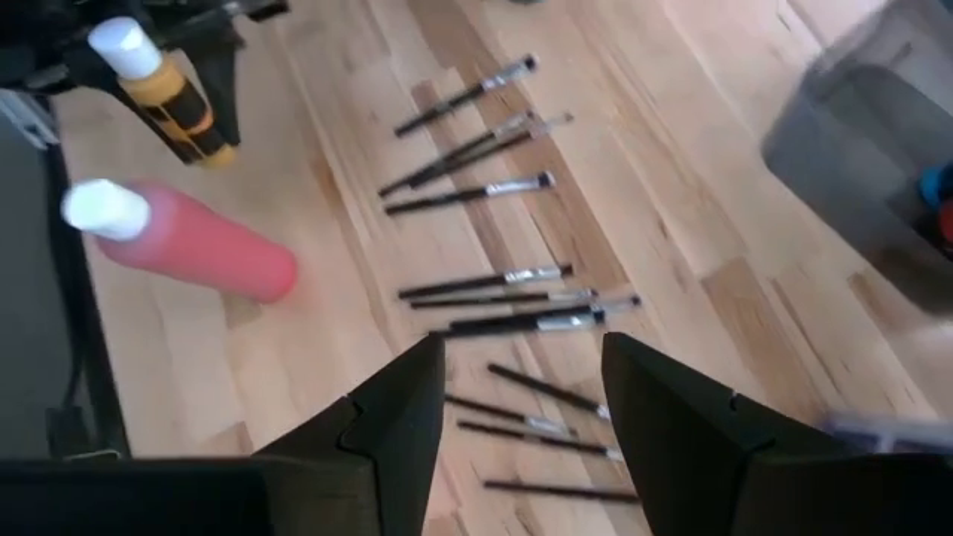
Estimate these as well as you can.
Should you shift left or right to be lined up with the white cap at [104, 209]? Left!
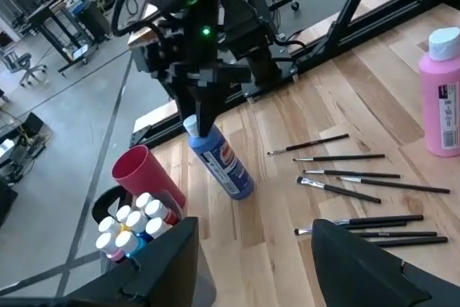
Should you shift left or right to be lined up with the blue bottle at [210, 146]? Left!
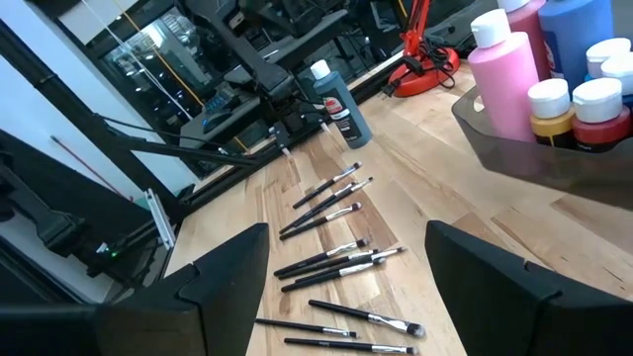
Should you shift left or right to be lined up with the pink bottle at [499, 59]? Right!
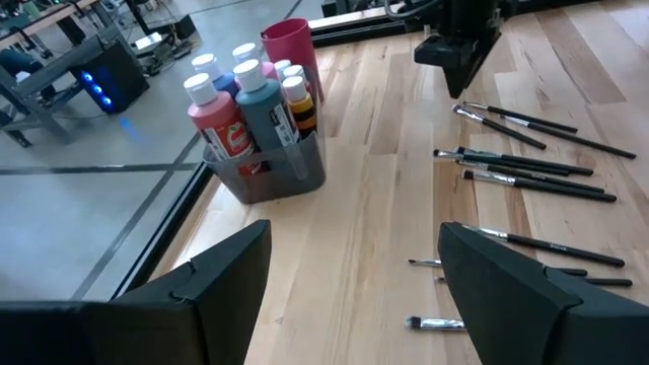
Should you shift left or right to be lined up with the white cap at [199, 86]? Left!
